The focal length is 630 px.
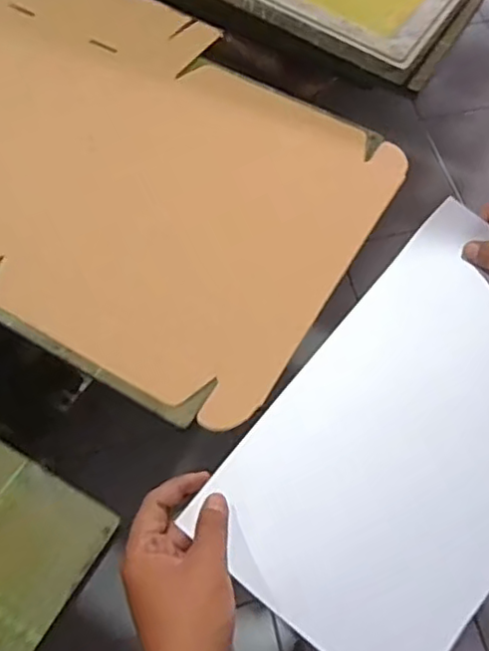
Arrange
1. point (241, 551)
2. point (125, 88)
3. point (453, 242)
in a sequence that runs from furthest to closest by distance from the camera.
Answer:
point (125, 88)
point (453, 242)
point (241, 551)

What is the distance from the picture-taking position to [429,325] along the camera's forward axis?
0.48m

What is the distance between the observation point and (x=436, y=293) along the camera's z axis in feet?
1.57

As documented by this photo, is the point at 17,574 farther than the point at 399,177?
No

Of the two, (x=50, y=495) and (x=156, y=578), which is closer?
(x=156, y=578)

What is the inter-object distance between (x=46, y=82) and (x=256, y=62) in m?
0.61

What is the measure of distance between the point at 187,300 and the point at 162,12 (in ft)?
1.29

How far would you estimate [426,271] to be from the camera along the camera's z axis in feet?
1.58

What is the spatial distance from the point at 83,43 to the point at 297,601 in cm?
68.2

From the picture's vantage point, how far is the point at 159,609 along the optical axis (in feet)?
1.28

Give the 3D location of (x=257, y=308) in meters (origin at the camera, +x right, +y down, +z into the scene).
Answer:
(0.016, -0.019, 0.670)

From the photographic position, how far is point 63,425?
1.21m

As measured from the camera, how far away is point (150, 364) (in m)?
0.65

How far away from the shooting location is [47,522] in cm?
53.1

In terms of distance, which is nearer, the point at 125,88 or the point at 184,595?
the point at 184,595

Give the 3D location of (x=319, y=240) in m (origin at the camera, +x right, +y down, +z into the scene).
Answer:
(0.083, -0.093, 0.677)

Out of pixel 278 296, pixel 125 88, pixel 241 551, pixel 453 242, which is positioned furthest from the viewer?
pixel 125 88

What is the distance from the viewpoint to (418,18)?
745mm

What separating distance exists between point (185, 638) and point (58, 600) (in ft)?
0.53

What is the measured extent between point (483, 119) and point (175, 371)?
1783 mm

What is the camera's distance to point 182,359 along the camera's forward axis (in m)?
0.65

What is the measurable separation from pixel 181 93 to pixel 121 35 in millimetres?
121

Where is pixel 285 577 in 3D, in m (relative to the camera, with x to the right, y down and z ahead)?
(0.029, 0.169, 0.432)
